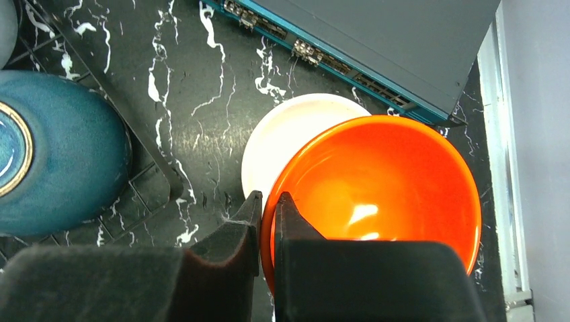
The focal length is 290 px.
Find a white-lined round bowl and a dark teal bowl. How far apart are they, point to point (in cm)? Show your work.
White-lined round bowl: pixel (307, 114), depth ≈ 23.6 cm
Dark teal bowl: pixel (64, 134), depth ≈ 18.0 cm
Gap across the image ≈ 15.7 cm
Depth gap = 23.6 − 18.0 = 5.6 cm
Straight-line distance = √(gap across the image² + depth gap²) = √(15.7² + 5.6²) = 16.7 cm
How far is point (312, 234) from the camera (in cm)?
9.0
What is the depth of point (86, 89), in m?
0.215
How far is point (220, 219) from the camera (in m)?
0.275
